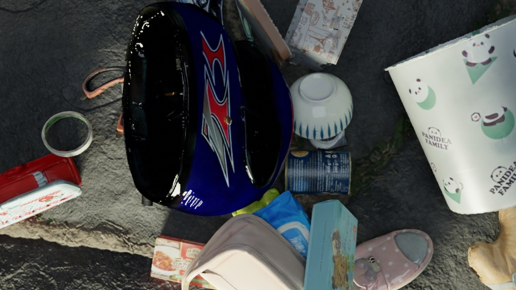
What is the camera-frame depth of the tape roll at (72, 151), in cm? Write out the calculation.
Opposite edges: (41, 134), (92, 134)
True span parallel to the image plane ~ 9.1 cm
Apparent span = 92 - 41 = 51 px
Focal length ~ 560 px
Distance from the camera = focal length * true span / apparent span = 560 * 9.1 / 51 = 99.9 cm
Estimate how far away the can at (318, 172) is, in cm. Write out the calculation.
Opposite edges: (285, 171), (351, 173)
True span parallel to the image plane ~ 11.2 cm
Apparent span = sqrt((351 - 285)**2 + (173 - 171)**2) = 66 px
Distance from the camera = focal length * true span / apparent span = 560 * 11.2 / 66 = 95.0 cm
